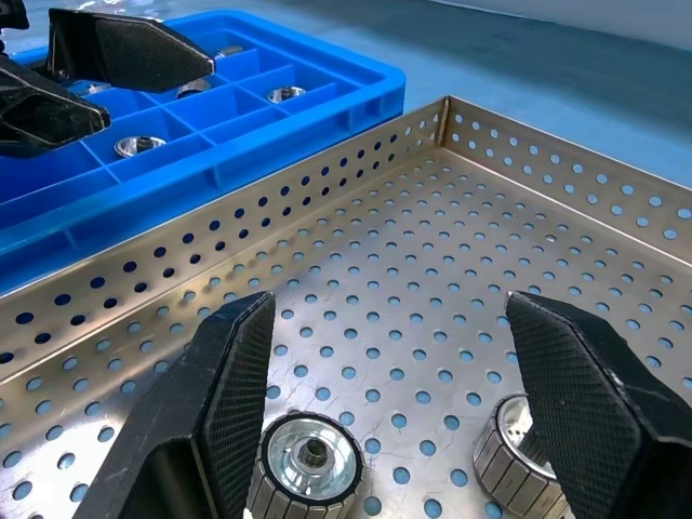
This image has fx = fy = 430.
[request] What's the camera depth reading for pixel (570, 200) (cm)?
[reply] approx. 27.1 centimeters
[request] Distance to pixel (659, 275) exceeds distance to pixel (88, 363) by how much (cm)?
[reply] approx. 4.2 centimeters
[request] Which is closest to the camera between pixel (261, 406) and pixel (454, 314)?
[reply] pixel (261, 406)
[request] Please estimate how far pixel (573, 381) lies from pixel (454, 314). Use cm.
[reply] approx. 13.8 centimeters
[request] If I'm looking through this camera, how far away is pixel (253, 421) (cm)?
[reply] approx. 8.1 centimeters
